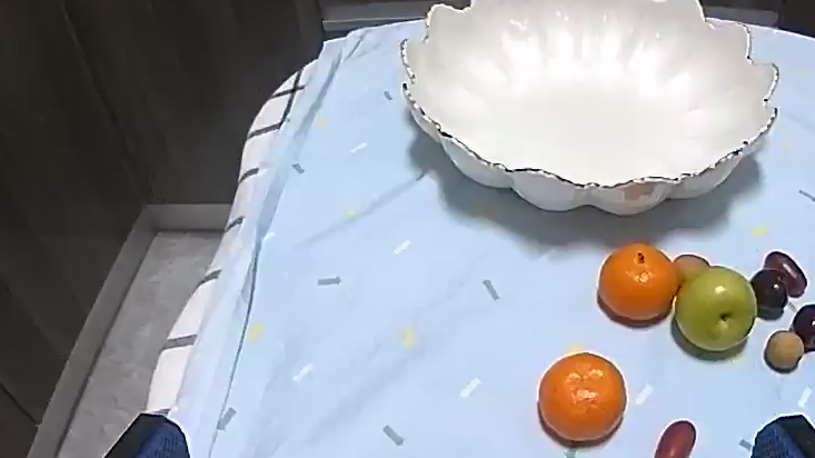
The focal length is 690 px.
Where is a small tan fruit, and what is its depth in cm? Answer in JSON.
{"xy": [691, 265], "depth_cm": 40.2}
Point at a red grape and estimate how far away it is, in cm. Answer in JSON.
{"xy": [674, 445], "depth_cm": 32.6}
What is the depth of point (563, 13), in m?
0.585
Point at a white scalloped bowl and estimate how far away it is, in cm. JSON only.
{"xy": [590, 92], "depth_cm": 56.7}
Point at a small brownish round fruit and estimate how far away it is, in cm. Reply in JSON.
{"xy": [782, 350], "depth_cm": 36.0}
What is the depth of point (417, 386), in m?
0.372
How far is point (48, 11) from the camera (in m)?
0.778
